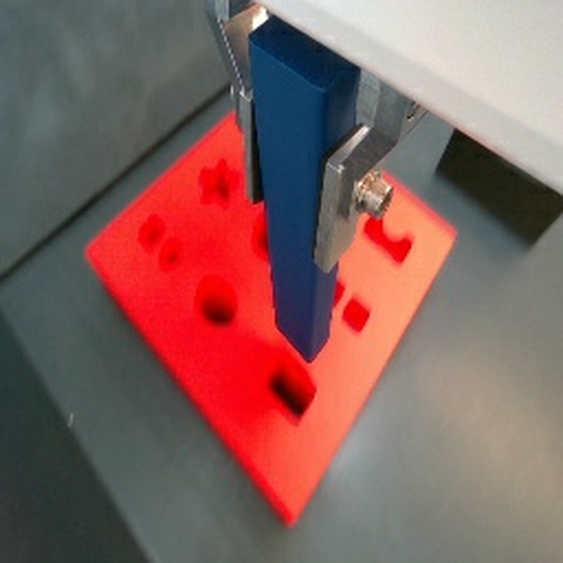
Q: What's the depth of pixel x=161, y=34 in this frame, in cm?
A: About 37.8 centimetres.
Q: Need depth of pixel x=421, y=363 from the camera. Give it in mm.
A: About 310 millimetres.
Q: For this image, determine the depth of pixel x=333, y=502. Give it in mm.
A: About 264 millimetres.
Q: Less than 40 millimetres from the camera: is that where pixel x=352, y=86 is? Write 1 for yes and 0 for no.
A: 0
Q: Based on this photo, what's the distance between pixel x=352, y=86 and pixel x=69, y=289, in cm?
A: About 31.4 centimetres.
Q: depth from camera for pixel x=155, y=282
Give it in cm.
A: About 27.6 centimetres.
